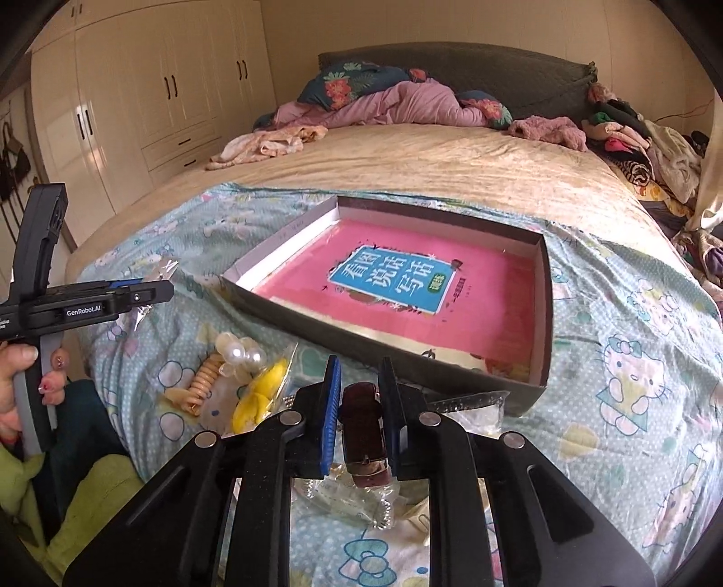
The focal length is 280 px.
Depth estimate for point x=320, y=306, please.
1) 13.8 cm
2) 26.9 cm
2
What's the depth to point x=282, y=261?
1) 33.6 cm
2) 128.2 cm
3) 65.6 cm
1
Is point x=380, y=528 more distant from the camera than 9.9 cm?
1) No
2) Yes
2
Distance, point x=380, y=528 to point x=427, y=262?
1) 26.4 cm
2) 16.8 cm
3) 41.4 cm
1
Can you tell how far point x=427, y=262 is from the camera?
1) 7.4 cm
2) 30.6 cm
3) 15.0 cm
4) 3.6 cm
2
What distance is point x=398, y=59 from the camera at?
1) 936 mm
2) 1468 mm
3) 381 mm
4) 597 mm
2
